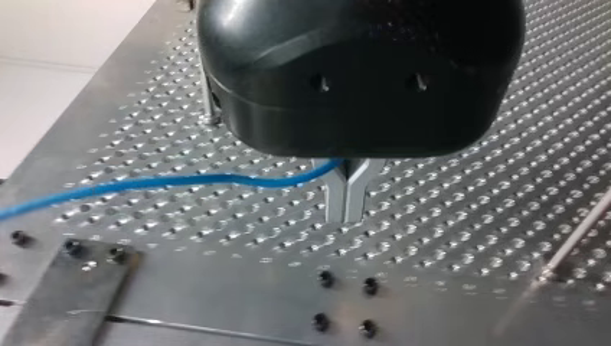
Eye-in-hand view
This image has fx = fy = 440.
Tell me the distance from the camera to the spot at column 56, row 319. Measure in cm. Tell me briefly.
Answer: Approximately 26.1 centimeters.
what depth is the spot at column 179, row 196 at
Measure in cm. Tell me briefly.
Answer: It's roughly 34.0 centimeters from the lens.
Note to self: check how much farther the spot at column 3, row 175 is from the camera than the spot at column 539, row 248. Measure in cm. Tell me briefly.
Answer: It's 93.1 centimeters farther away.
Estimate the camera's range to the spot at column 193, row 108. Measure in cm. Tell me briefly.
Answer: Roughly 41.5 centimeters.
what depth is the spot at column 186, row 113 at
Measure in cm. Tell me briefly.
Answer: The depth is 41.0 centimeters.
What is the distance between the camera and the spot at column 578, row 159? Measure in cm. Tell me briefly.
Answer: About 39.7 centimeters from the camera.
